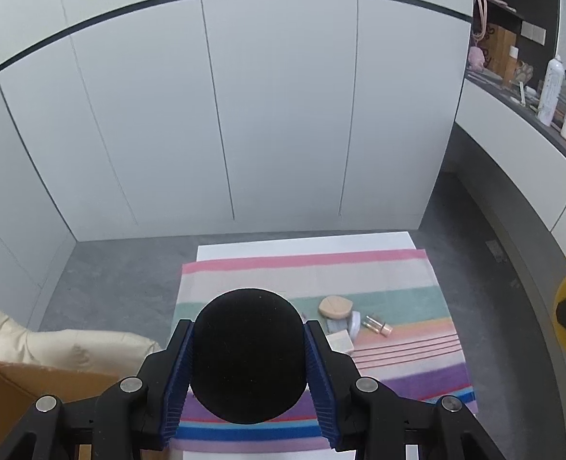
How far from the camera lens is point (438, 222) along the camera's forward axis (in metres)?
1.428

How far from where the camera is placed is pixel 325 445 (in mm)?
382

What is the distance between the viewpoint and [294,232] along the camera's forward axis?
1.339 m

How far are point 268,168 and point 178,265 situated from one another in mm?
561

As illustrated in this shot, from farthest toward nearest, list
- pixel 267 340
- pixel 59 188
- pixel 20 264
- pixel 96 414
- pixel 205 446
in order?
pixel 59 188, pixel 20 264, pixel 205 446, pixel 267 340, pixel 96 414

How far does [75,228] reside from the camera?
4.076ft

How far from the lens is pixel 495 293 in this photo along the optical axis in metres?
1.104

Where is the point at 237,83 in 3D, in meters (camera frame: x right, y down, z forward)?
(-0.135, -0.478, 0.869)

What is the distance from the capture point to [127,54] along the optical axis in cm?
74.1

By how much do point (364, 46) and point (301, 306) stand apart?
80.3 cm

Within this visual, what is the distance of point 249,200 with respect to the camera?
1.214 m

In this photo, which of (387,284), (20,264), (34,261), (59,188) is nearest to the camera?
(387,284)

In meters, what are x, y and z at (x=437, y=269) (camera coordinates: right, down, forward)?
(0.708, 0.163, 1.207)

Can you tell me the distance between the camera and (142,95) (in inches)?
33.58

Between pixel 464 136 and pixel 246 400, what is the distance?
205.1cm

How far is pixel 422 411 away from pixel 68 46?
1178 mm

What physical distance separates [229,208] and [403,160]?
750 millimetres

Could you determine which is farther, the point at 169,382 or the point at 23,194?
the point at 23,194

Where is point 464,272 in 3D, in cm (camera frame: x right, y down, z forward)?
(85.8, 17.6, 119.3)

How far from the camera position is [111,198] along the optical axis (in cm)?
114.1

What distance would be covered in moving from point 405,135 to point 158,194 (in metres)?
1.021

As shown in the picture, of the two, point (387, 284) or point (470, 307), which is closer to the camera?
point (387, 284)

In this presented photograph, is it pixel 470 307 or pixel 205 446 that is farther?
pixel 470 307
